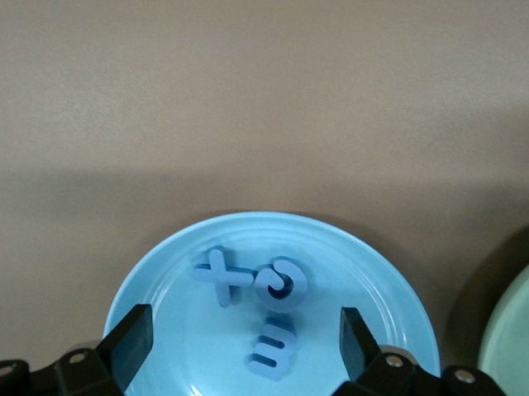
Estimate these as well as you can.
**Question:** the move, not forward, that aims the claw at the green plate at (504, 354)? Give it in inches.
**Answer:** Right 5.8 inches, down 1.1 inches

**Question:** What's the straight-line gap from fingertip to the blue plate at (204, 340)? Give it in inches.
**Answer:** 2.4 inches

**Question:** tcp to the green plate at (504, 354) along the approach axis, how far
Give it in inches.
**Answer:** 0.7 inches

